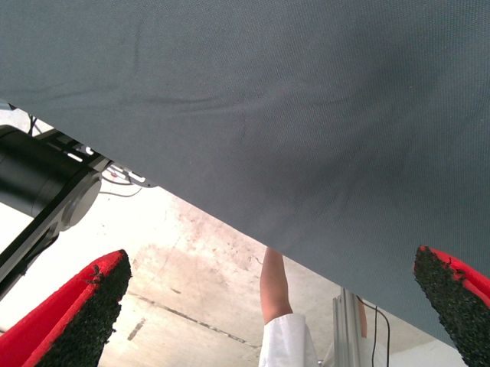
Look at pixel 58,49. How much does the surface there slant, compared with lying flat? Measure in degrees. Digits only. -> 0
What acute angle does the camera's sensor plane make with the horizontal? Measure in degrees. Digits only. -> 39
